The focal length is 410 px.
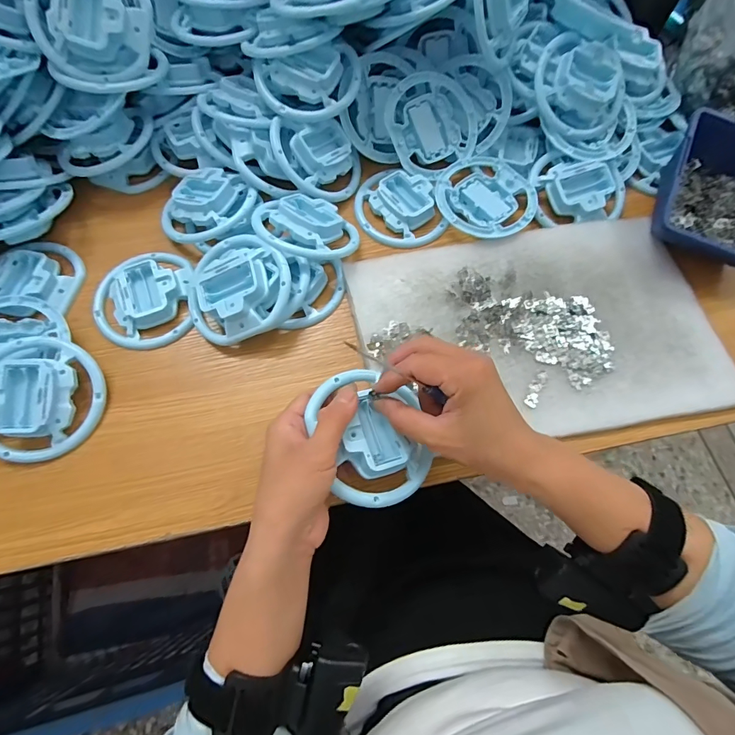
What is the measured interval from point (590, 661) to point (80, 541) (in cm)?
39.6

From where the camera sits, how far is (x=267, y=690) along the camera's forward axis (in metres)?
0.233

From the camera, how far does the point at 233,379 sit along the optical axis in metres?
0.375

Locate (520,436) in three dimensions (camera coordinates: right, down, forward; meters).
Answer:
(0.100, 0.045, 0.268)

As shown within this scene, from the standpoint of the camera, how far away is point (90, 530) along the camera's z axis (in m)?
0.326

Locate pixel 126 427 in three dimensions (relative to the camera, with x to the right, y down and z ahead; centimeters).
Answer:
(-20.8, 5.2, 35.2)

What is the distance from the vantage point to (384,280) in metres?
0.409

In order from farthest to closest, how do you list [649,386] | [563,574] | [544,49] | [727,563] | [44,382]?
[544,49] → [649,386] → [44,382] → [563,574] → [727,563]

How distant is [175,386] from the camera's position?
370mm

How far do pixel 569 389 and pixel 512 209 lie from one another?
199 millimetres

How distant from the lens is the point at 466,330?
38.7 cm

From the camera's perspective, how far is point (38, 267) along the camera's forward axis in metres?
0.389

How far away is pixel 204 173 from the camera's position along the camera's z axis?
0.419 metres

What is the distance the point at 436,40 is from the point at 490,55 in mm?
82

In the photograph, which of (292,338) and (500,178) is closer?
(292,338)

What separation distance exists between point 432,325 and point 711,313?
0.930 feet

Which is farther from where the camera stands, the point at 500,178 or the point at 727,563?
the point at 500,178

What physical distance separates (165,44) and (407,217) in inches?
11.96

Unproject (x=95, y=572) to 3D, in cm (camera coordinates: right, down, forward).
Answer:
(-61.0, 46.0, 91.7)

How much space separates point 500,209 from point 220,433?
1.179 feet

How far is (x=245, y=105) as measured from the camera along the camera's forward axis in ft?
1.334

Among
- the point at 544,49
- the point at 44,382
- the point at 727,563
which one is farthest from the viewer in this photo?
the point at 544,49

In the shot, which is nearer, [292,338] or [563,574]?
[563,574]
